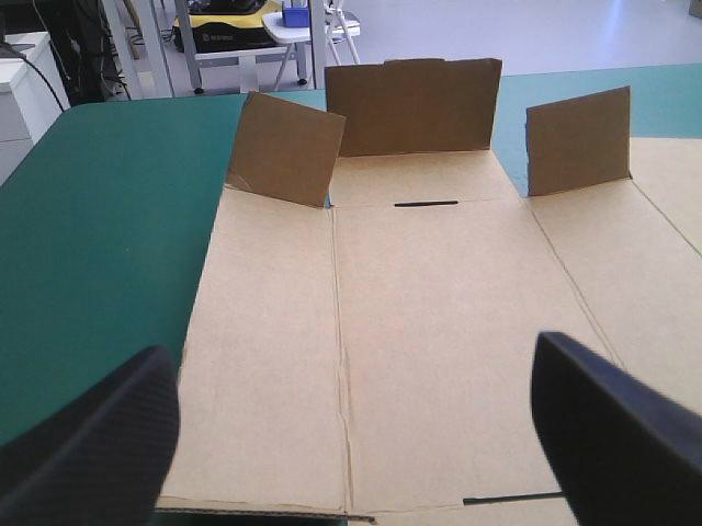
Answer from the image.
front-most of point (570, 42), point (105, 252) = point (105, 252)
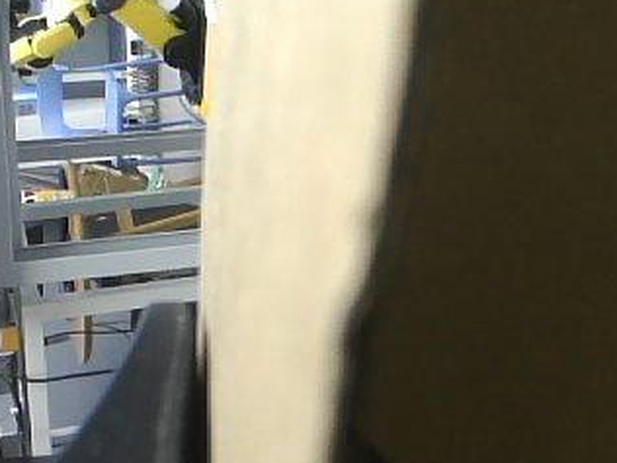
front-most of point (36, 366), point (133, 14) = point (36, 366)
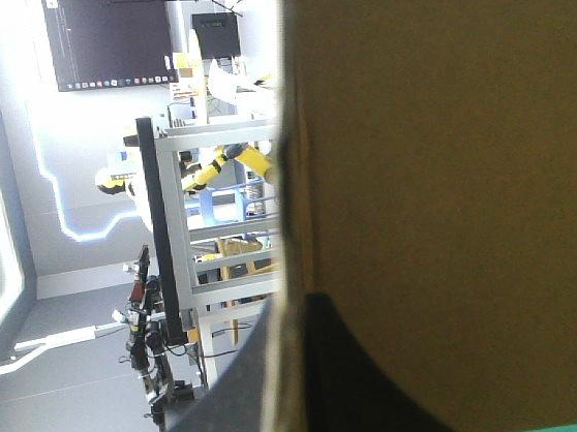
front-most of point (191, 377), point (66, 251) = point (191, 377)
